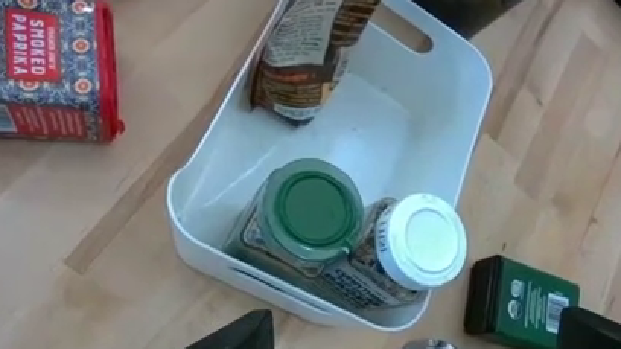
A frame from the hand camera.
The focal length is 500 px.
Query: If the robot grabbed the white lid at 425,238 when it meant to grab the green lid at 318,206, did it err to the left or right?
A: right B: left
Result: A
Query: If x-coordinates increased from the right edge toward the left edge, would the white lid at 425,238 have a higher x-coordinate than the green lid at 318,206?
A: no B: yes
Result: A
